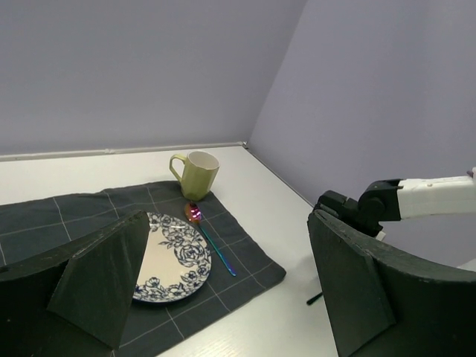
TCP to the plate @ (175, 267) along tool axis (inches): 5.6
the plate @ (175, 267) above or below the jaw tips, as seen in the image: below
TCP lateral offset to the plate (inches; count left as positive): +4.6
